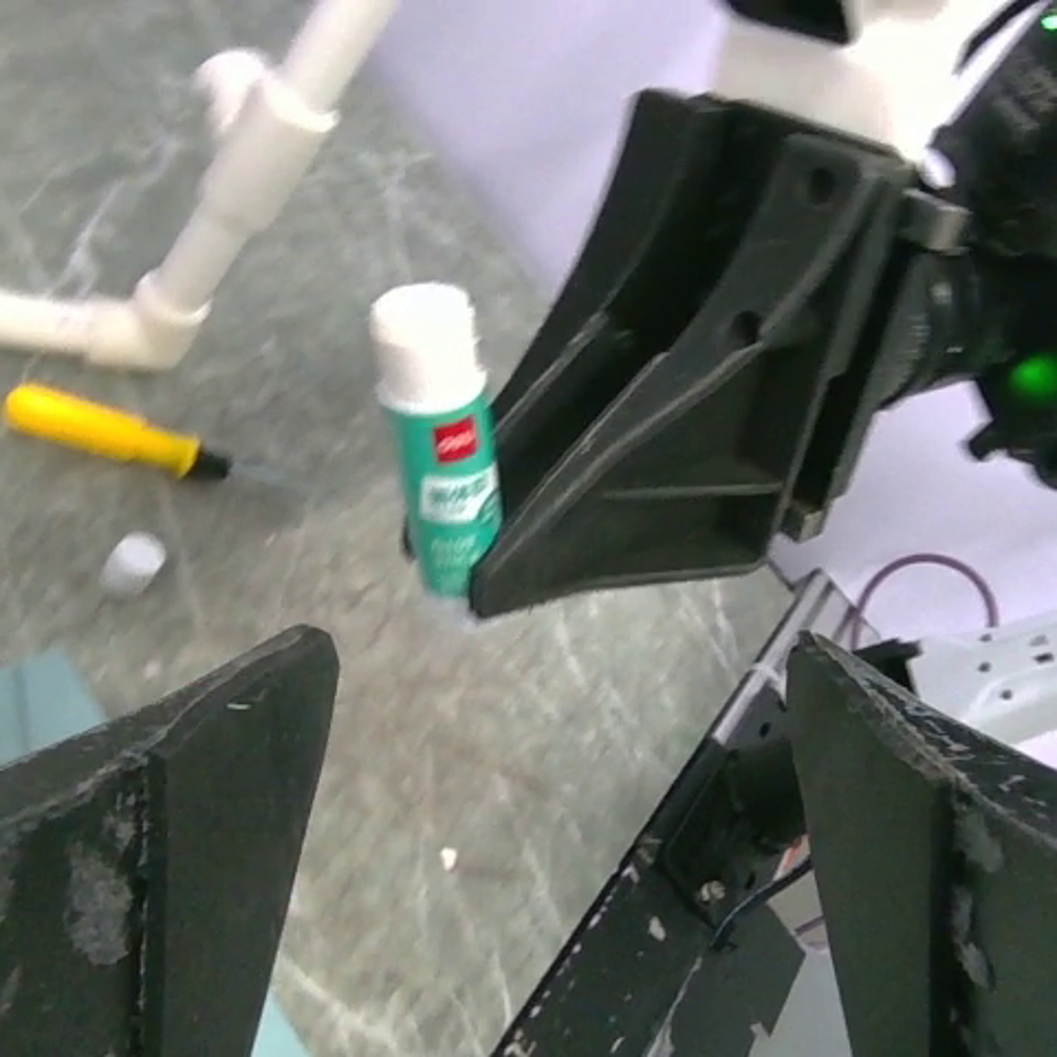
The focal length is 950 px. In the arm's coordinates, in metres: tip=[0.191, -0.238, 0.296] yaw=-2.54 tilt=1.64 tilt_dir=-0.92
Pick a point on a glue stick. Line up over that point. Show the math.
Glue stick: pixel (432, 379)
Going straight down, the gripper lands at: (27, 1052)
Gap right in the image ≈ -0.029 m (as if seen from straight overhead; perspective puts the point's pixel right of the landing spot)
Gap up in the image ≈ 0.046 m
Image right, in the arm's axes = (cos(yaw), sin(yaw)) = (cos(-2.54), sin(-2.54)) = (-0.824, -0.566)
Image up, in the arm's axes = (-sin(yaw), cos(yaw)) = (0.566, -0.824)
Move = gap right · image right + gap up · image up = -0.029 · (-0.824, -0.566) + 0.046 · (0.566, -0.824) = (0.050, -0.021) m
New position = tip + move = (0.191, -0.238) + (0.050, -0.021) = (0.241, -0.259) m
Length of the move = √(0.050² + (-0.021)²) = 0.054 m
Lined up to begin with (within 0.02 m)? 0.054 ≥ 0.02, so no
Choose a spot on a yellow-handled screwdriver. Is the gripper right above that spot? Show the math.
Yellow-handled screwdriver: pixel (89, 428)
Going straight down, the gripper lands at: (27, 1052)
Gap right in the image ≈ -0.077 m (as if seen from straight overhead; perspective puts the point's pixel right of the landing spot)
Gap up in the image ≈ 0.245 m
Image right, in the arm's axes = (cos(yaw), sin(yaw)) = (cos(-2.54), sin(-2.54)) = (-0.824, -0.566)
Image up, in the arm's axes = (-sin(yaw), cos(yaw)) = (0.566, -0.824)
Move = gap right · image right + gap up · image up = -0.077 · (-0.824, -0.566) + 0.245 · (0.566, -0.824) = (0.202, -0.158) m
New position = tip + move = (0.191, -0.238) + (0.202, -0.158) = (0.393, -0.396) m
Length of the move = √(0.202² + (-0.158)²) = 0.256 m
Lined up (within 0.02 m)? 0.256 ≥ 0.02, so no
